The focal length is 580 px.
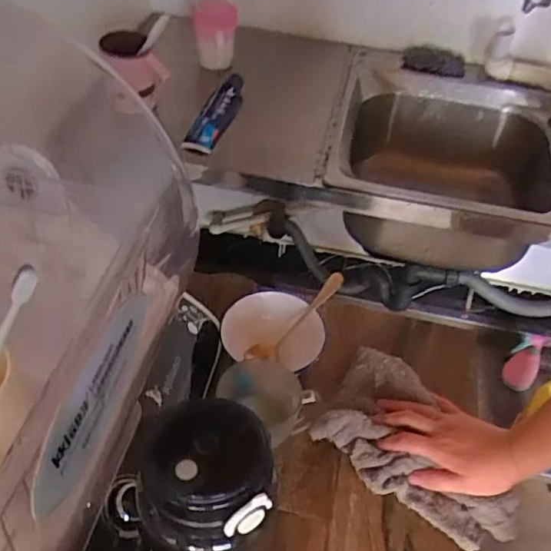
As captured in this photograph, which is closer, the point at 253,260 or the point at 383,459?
the point at 383,459

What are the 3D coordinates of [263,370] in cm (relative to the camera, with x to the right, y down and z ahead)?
(-1.2, 9.5, 57.6)

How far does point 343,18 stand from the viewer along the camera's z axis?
114.0 cm

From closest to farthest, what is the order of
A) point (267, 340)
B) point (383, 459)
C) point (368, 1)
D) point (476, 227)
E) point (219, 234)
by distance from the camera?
1. point (383, 459)
2. point (267, 340)
3. point (476, 227)
4. point (368, 1)
5. point (219, 234)

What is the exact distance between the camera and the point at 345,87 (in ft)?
3.68

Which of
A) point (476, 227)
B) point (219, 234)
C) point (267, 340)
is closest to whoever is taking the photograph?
point (267, 340)

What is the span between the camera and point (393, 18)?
1162 mm

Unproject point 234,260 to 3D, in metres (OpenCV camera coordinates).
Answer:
(-0.116, -0.041, 1.675)

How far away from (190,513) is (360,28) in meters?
1.06

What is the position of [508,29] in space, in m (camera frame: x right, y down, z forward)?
(0.417, -0.437, 1.088)

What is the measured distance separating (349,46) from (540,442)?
0.91 metres

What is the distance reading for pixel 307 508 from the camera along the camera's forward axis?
58.4cm

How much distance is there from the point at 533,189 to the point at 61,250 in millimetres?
935

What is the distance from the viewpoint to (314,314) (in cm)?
69.1

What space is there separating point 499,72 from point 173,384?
0.91 m

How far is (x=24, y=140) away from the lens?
110.2 cm

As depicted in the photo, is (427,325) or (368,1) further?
(368,1)

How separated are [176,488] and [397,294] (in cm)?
104.5

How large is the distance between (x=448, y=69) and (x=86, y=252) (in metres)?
0.86

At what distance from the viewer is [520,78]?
1173 mm

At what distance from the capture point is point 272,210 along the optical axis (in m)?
1.51

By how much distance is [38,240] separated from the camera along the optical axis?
0.60 m

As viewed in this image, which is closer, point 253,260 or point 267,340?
point 267,340
